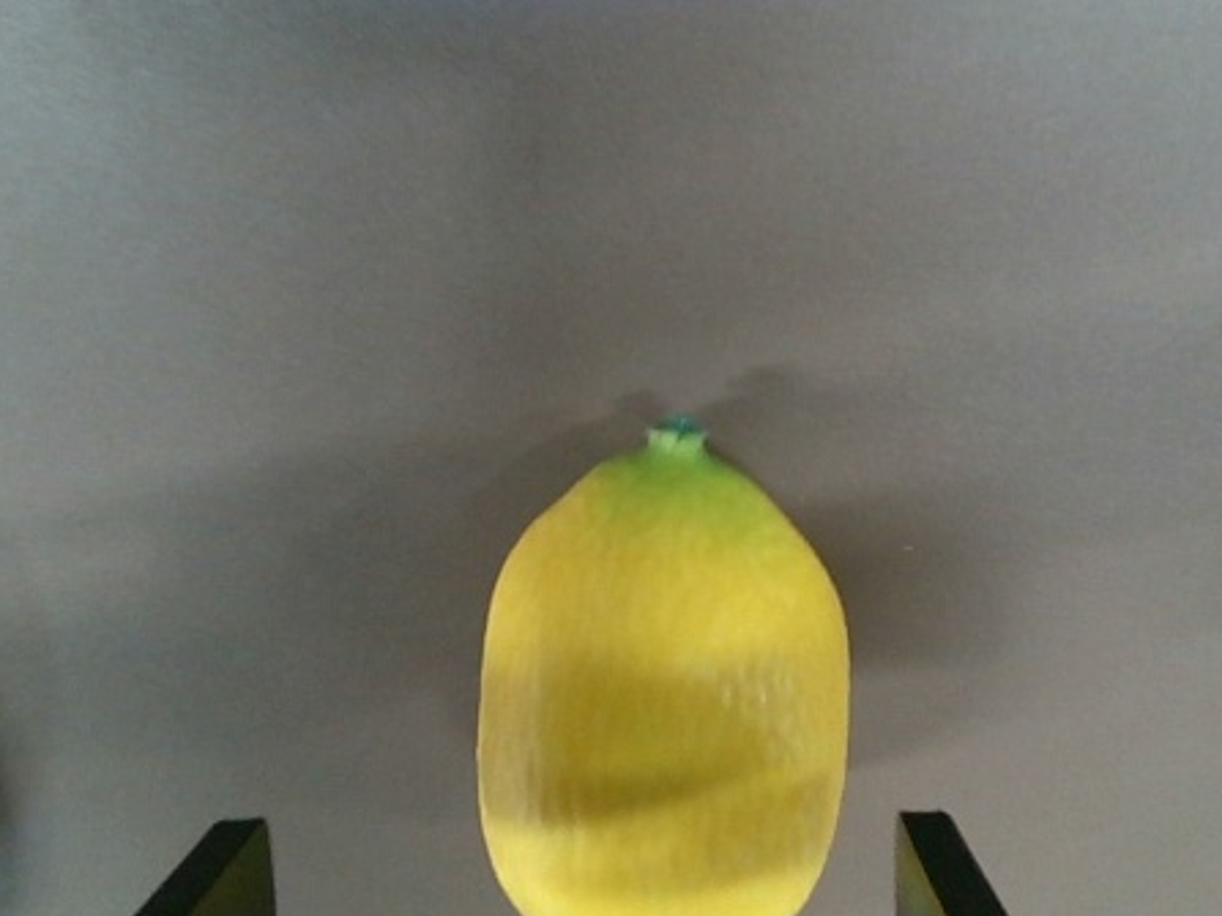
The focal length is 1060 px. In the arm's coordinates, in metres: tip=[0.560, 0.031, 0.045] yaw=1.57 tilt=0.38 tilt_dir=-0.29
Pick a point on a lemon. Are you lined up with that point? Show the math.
Lemon: at (665, 665)
Where the gripper would land: (587, 829)
Error right in the picture ≈ 0.012 m
Error up in the picture ≈ 0.032 m
Picture right, in the arm's axes = (cos(yaw), sin(yaw)) = (cos(1.57), sin(1.57)) = (0.001, 1.000)
Picture up, in the arm's axes = (-sin(yaw), cos(yaw)) = (-1.000, 0.001)
Move = error right * picture right + error up * picture up = 0.012 * (0.001, 1.000) + 0.032 * (-1.000, 0.001) = (-0.032, 0.012) m
Target = tip + move = (0.560, 0.031) + (-0.032, 0.012) = (0.528, 0.043) m
Length of the move = sqrt((-0.032)^2 + 0.012^2) = 0.034 m
Lined up (within 0.02 m)? 0.034 >= 0.02, so no
